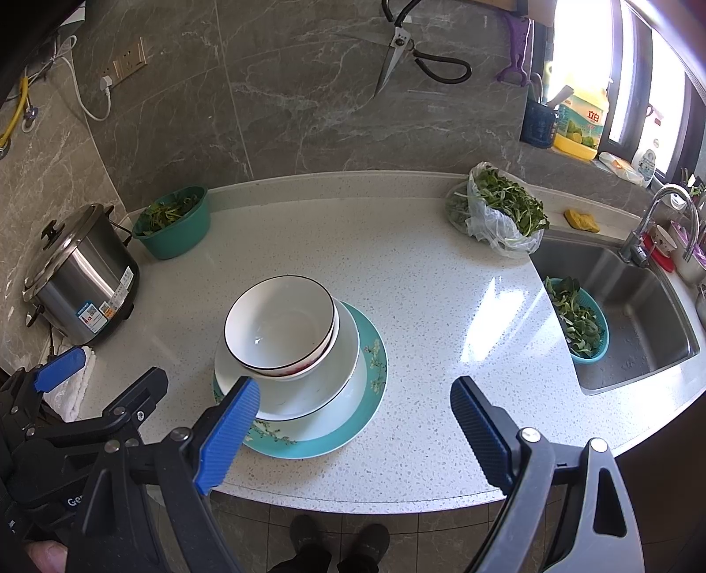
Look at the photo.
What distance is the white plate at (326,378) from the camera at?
It's 0.238 m away.
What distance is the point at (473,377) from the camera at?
It's 0.303 m away.
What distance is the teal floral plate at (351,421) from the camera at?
It's 0.253 m away.
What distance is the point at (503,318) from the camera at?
It's 0.351 m away.
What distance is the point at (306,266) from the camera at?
It's 0.438 m away.
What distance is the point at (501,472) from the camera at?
It's 0.063 m away.
